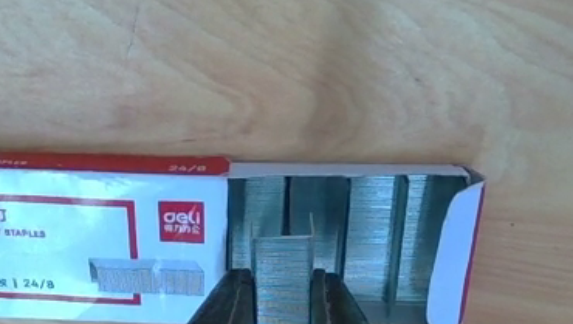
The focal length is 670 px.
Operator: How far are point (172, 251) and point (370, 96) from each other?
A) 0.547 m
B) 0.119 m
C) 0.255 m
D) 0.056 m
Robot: D
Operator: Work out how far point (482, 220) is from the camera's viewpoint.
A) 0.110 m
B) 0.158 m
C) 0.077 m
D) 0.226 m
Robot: B
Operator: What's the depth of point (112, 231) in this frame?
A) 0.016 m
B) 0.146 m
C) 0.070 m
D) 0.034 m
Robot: B
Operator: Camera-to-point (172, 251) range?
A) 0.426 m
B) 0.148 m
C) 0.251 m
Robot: B
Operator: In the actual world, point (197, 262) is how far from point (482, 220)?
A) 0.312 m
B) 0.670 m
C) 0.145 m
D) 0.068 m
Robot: D
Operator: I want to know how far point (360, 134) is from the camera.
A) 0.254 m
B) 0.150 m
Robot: B
